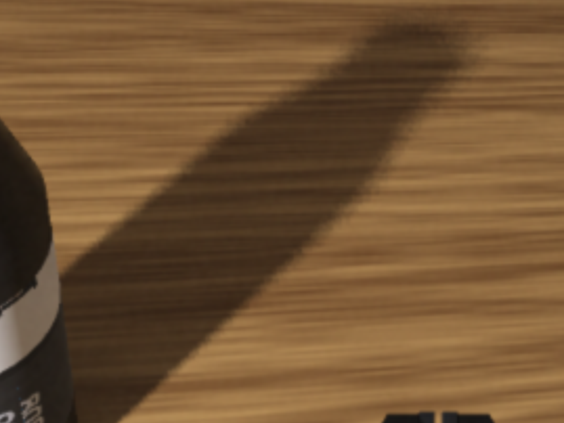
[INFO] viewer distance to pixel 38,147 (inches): 13.8
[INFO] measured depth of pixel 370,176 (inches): 13.7
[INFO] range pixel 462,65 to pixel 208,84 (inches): 3.7
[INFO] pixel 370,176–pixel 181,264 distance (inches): 2.7
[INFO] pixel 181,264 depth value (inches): 12.5
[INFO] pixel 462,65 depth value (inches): 15.4
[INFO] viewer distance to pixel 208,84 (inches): 14.8
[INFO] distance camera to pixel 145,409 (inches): 11.2
